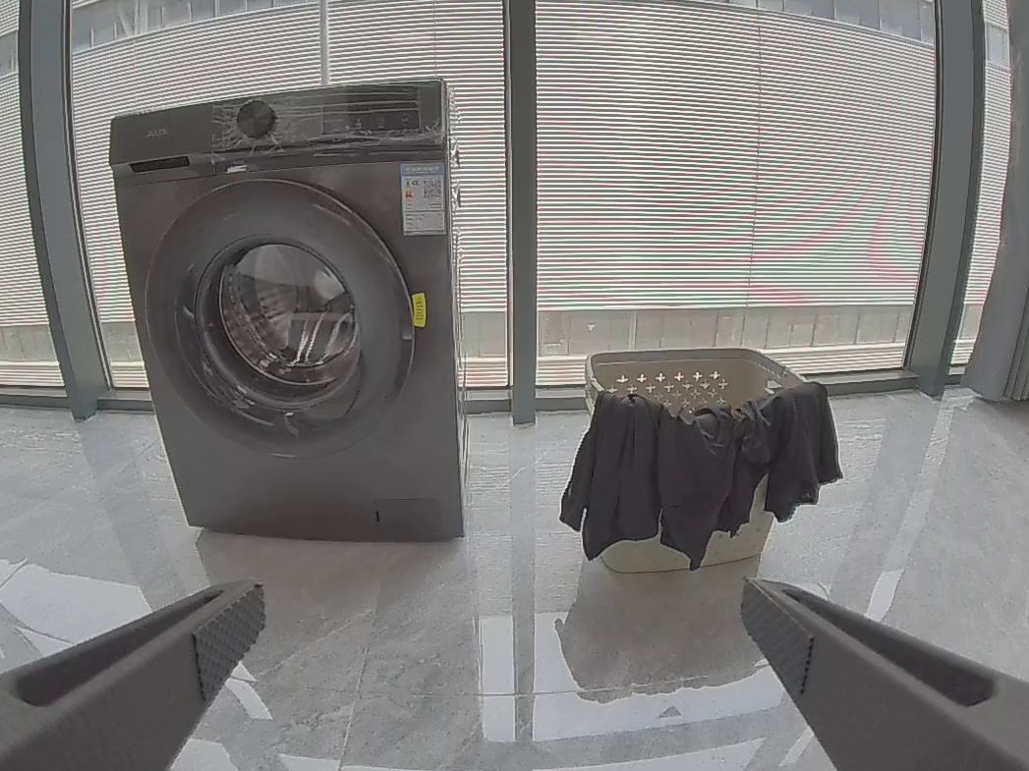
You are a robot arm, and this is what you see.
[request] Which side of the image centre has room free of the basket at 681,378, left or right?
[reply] left
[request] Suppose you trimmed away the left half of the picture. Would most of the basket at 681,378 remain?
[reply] yes
